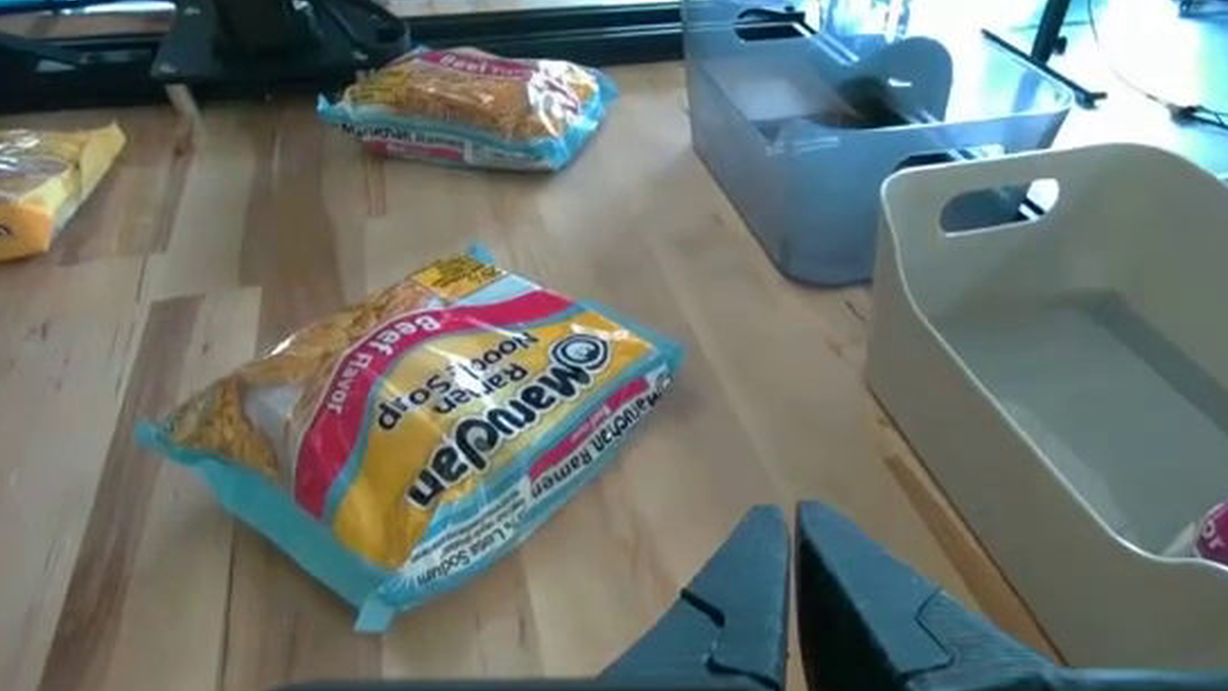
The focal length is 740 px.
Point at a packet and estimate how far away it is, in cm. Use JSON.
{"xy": [398, 441], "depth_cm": 21.8}
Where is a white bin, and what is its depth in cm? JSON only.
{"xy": [1129, 344], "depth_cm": 32.3}
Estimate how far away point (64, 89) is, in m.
0.438
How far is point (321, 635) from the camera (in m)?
0.216
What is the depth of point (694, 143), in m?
0.447
